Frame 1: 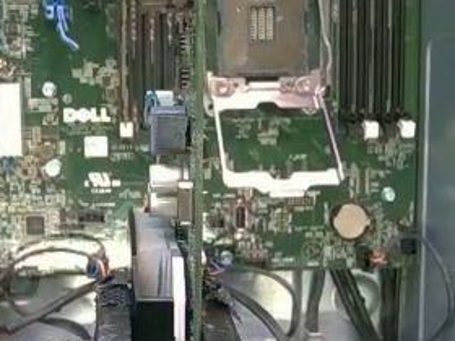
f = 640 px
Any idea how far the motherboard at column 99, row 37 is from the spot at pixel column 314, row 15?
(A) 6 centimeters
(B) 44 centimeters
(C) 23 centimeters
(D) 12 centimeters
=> (D) 12 centimeters
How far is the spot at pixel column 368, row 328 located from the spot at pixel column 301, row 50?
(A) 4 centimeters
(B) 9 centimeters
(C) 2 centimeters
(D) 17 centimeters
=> (D) 17 centimeters
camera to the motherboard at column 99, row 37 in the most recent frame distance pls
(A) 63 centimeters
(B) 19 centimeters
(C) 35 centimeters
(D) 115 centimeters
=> (C) 35 centimeters
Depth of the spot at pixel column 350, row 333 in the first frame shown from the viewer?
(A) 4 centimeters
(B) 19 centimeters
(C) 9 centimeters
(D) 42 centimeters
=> (D) 42 centimeters
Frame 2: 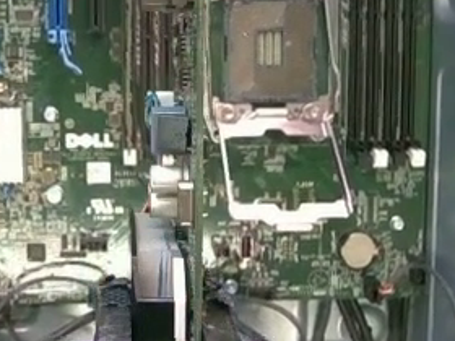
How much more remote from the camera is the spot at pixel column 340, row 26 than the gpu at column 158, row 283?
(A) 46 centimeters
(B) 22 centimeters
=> (B) 22 centimeters
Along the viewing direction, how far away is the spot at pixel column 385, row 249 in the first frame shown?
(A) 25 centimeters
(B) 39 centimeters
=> (B) 39 centimeters
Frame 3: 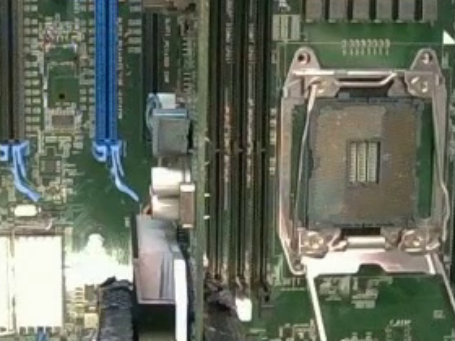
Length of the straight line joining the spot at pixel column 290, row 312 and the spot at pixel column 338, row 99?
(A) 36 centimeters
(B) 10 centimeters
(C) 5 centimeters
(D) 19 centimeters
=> (B) 10 centimeters
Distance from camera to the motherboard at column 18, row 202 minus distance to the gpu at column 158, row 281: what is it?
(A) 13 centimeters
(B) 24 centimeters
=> (A) 13 centimeters
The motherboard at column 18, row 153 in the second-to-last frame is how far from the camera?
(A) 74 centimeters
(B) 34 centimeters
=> (B) 34 centimeters
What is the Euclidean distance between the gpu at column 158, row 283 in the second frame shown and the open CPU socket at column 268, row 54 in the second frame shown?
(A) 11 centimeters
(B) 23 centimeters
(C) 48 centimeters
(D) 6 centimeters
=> (B) 23 centimeters
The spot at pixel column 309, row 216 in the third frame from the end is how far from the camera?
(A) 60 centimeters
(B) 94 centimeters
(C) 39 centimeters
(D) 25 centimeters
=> (C) 39 centimeters
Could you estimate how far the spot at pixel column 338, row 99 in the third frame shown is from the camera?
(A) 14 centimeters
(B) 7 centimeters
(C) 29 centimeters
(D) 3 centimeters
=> (C) 29 centimeters
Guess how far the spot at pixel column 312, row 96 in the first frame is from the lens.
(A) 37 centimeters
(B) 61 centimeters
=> (A) 37 centimeters
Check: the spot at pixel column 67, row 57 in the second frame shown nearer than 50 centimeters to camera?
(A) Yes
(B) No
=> (A) Yes
